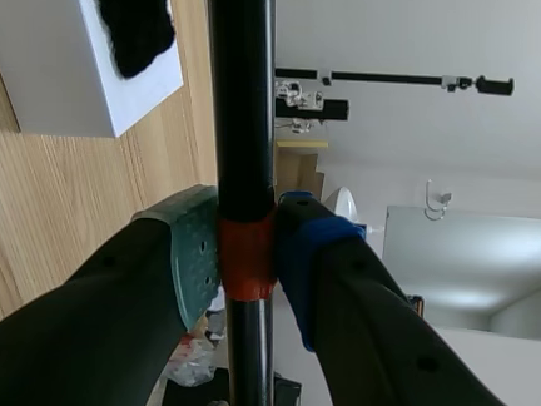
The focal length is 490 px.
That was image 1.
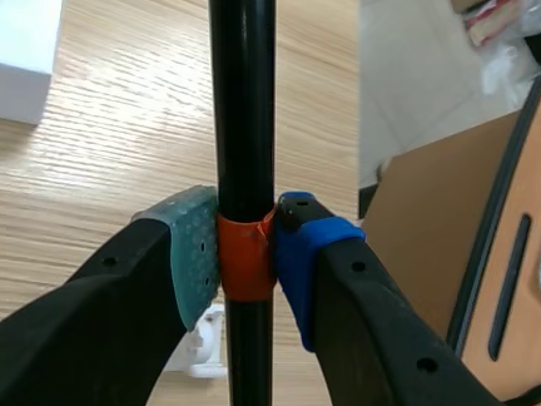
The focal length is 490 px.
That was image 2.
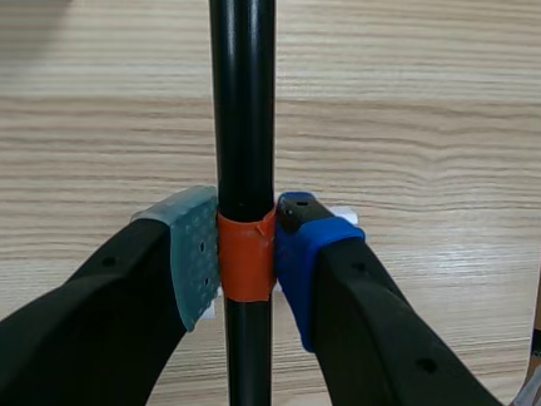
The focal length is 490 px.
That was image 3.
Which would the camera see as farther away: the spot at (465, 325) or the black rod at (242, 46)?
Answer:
The spot at (465, 325).
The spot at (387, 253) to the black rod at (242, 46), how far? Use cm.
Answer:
Approx. 20 cm.
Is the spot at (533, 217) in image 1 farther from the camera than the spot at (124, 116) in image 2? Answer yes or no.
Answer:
Yes.
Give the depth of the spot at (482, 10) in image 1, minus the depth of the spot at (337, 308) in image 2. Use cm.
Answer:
159 cm.
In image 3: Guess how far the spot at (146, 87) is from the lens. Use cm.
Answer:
Approx. 23 cm.
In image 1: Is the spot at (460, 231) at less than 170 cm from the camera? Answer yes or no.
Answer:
No.
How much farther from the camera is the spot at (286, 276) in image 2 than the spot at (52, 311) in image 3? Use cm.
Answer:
4 cm.
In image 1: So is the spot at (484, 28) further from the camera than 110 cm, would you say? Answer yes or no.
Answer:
Yes.
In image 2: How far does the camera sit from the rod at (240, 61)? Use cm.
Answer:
Approx. 10 cm.
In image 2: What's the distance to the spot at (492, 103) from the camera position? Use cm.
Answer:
Approx. 163 cm.
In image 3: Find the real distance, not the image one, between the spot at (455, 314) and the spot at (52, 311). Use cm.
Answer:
Approx. 26 cm.
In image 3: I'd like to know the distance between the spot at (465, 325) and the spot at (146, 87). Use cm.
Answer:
Approx. 22 cm.
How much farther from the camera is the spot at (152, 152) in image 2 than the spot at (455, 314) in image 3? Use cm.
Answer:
5 cm.
